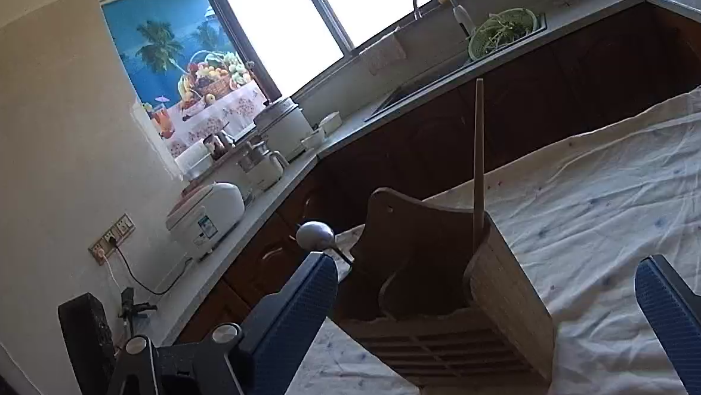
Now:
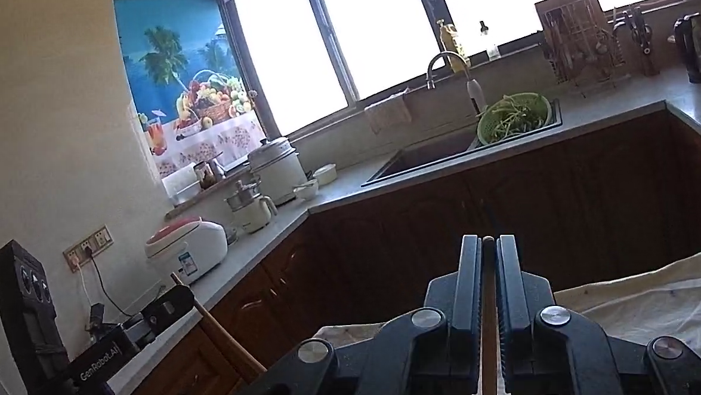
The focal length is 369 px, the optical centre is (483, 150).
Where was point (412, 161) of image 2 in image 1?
[410, 91]
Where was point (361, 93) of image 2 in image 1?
[355, 41]
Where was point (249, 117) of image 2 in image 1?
[250, 87]
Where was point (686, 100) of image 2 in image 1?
out of view
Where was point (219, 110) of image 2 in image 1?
[220, 85]
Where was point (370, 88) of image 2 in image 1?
[362, 35]
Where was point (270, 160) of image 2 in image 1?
[275, 119]
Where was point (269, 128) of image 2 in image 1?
[270, 92]
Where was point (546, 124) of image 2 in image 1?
[532, 32]
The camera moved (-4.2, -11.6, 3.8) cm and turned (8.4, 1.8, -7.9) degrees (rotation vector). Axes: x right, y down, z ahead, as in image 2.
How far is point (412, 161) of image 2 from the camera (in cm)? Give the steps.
Same point in image 1: (410, 91)
Lens distortion: small
With the camera's turn undone = (410, 91) rotated by (-8.4, -1.8, 7.9) degrees = (404, 135)
Shift in y = 135 - 161 = -26 px
Pixels from centre = 135 - 150 = -15 px
Depth = (focal length × move down - pixels from centre × move ahead) / shift = (369 × (-11.6) - (-15) × 3.8) / (-26) = (-4280.4 - (-57)) / (-26) = -4223.4 / (-26) = 162.4 cm
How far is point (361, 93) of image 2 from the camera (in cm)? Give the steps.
Same point in image 1: (355, 41)
Lens distortion: too large to triangulate
Depth ≈ 204.0 cm
